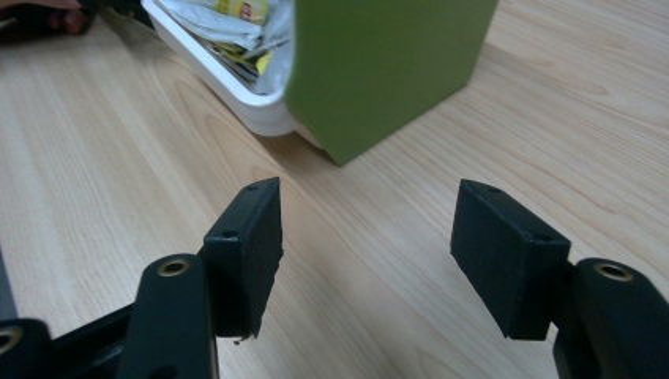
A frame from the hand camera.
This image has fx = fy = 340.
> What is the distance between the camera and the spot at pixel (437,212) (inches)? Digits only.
7.1
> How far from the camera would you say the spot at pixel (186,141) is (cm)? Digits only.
21.3
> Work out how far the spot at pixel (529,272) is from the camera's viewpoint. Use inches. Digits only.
2.8
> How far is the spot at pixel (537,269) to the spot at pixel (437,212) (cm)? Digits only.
11.2
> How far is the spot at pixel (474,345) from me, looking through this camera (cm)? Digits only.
14.2
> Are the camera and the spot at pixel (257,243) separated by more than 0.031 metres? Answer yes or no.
Yes
